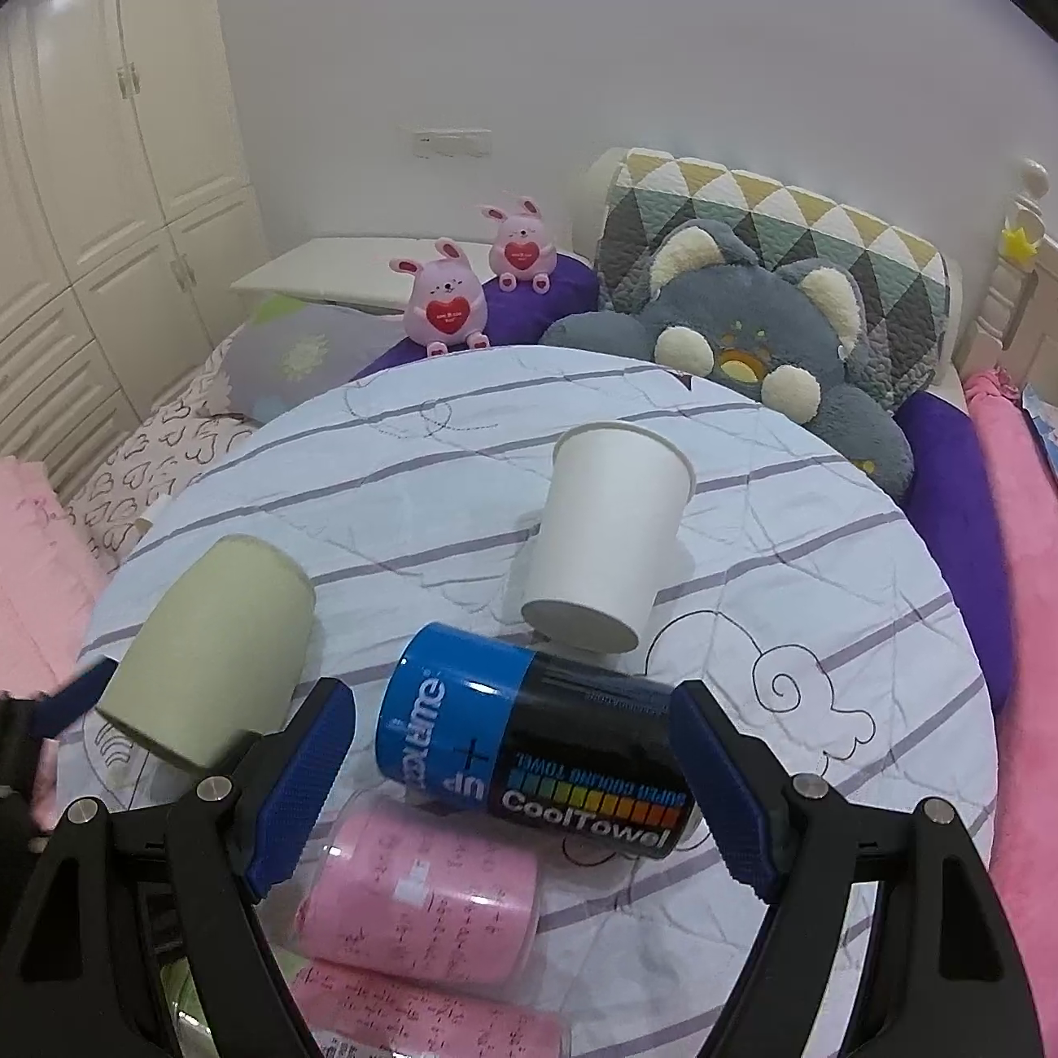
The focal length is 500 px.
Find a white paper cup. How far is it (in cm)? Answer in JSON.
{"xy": [608, 538], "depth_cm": 19.8}
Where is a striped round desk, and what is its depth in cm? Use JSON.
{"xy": [803, 505], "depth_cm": 26.9}
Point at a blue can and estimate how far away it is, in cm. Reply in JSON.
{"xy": [535, 733], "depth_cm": 14.7}
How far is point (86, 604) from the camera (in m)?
0.539
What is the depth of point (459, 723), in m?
0.151
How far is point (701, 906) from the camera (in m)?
0.152
